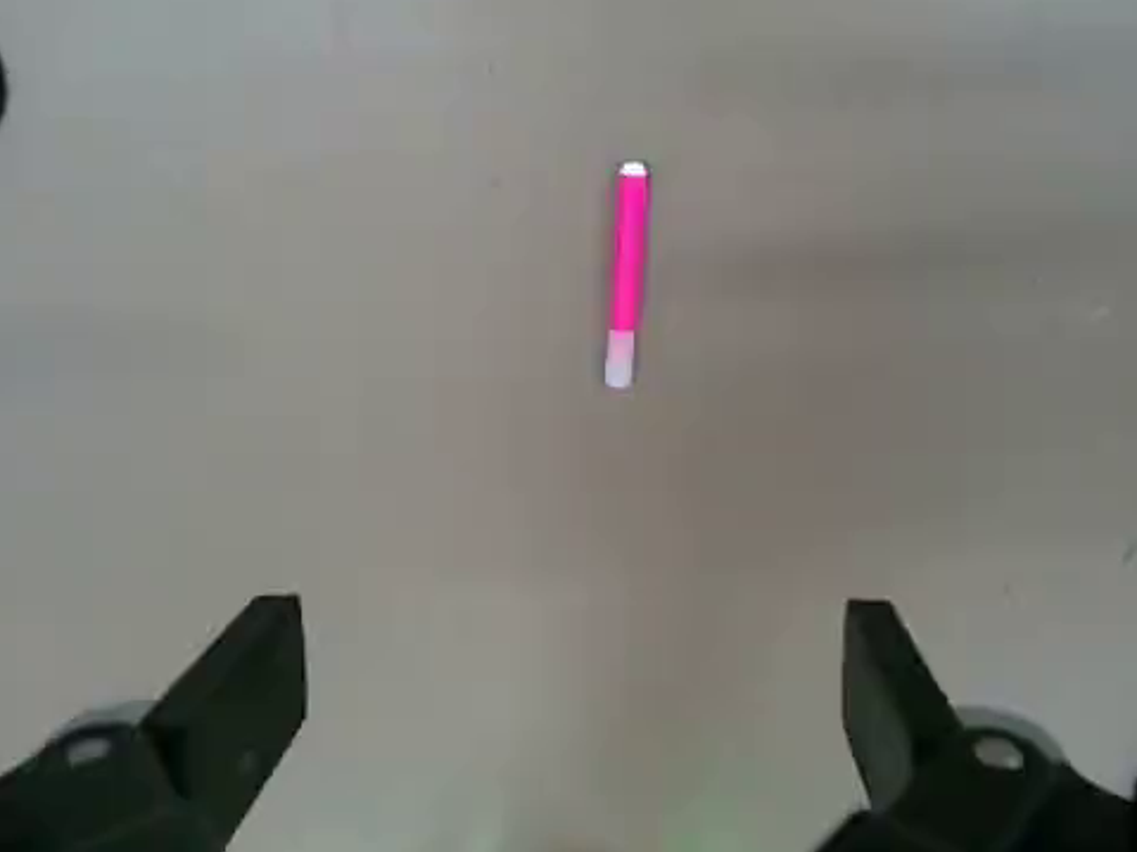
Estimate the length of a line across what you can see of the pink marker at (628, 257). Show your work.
Actual size ≈ 13.4 cm
Edge pixels: (620, 388), (635, 163)
Apparent size = √((635 - 620)² + (388 - 163)²) = 225 px
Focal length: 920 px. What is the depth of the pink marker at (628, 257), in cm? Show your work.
Distance = focal length · actual size / apparent size = 920 · 13.4 / 225 = 54.8 cm
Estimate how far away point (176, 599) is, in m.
0.600
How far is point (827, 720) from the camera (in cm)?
64.4
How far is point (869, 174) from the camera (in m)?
0.526
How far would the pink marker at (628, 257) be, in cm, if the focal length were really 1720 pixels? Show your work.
Distance = focal length · actual size / apparent size = 1720 · 13.4 / 225 = 102.4 cm
